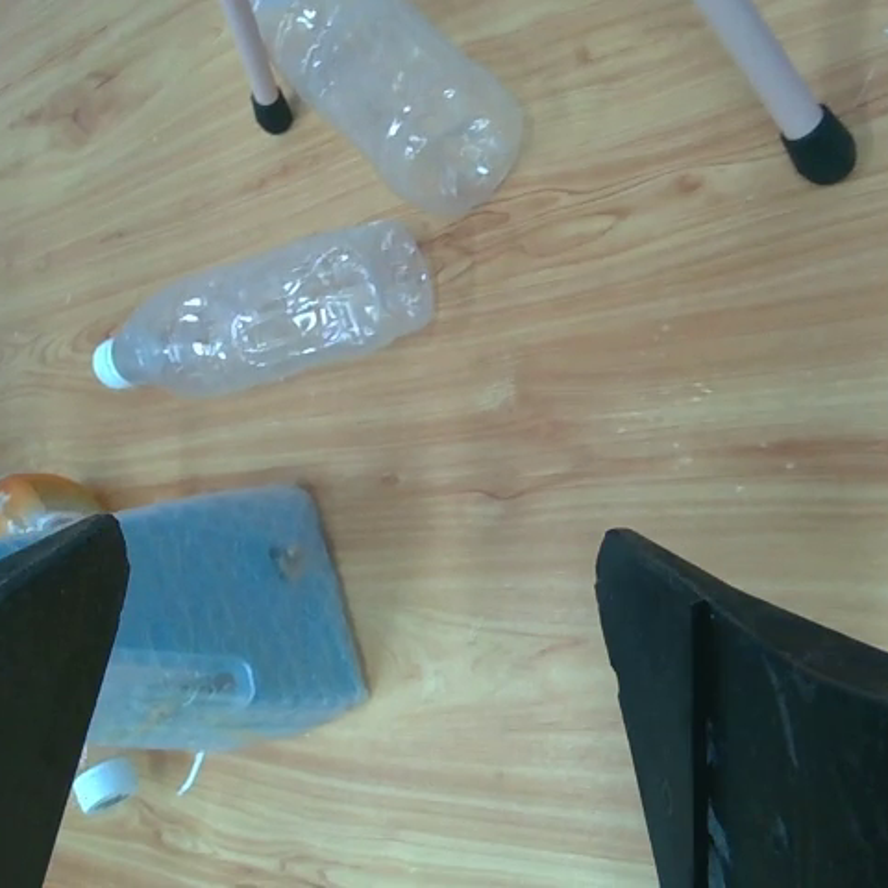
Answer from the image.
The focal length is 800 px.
From the camera's view, which side of the bottle at [280, 313] should you push, right or left, to slide it away from the white cap at [106, 370]? Answer: left
Moving the bottle at [280, 313] only sideways to close the gap with the white cap at [106, 370], does it go left or right? Answer: left
